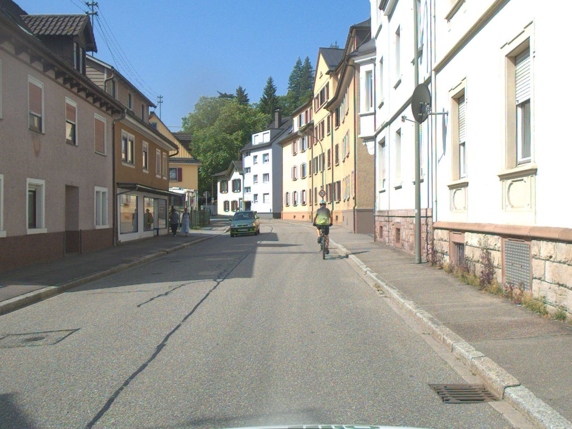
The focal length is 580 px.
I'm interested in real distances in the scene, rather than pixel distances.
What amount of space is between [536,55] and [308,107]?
56.1m

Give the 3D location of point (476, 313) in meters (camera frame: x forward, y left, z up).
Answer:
(7.74, -2.58, -1.27)

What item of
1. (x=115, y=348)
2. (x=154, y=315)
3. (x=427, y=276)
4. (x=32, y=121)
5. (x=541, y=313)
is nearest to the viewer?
(x=115, y=348)

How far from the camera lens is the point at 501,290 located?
9.22 metres

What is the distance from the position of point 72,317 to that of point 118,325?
129cm

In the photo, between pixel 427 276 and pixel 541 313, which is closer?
pixel 541 313

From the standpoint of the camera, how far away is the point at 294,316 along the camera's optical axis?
837 centimetres

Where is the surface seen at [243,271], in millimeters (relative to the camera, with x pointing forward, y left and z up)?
(14360, 1045, -1349)

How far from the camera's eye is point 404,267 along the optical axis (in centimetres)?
1373

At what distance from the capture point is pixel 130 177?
88.1 ft

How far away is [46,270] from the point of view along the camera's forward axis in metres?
14.8

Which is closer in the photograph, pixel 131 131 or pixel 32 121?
pixel 32 121

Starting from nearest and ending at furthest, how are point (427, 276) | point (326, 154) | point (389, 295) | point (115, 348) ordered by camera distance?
1. point (115, 348)
2. point (389, 295)
3. point (427, 276)
4. point (326, 154)

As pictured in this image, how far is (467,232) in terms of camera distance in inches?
445

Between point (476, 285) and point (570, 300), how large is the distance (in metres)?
3.39

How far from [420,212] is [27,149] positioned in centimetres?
1051

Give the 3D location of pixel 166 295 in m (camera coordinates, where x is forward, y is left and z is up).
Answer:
(10.80, 2.22, -1.44)

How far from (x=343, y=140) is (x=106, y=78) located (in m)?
22.0

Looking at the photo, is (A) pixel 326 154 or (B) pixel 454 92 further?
(A) pixel 326 154

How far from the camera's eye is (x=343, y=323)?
7.88 metres

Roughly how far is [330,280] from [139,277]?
4.88 metres

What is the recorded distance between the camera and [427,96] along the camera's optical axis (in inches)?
511

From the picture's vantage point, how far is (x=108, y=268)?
15950 millimetres
